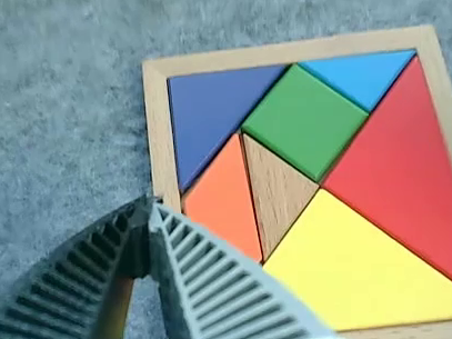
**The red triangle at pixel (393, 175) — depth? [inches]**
7.3 inches

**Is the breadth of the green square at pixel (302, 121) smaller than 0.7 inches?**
no

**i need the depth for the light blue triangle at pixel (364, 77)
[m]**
0.198 metres

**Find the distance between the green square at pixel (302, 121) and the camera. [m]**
0.193 metres

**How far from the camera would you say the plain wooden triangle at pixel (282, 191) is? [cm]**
18.5 centimetres

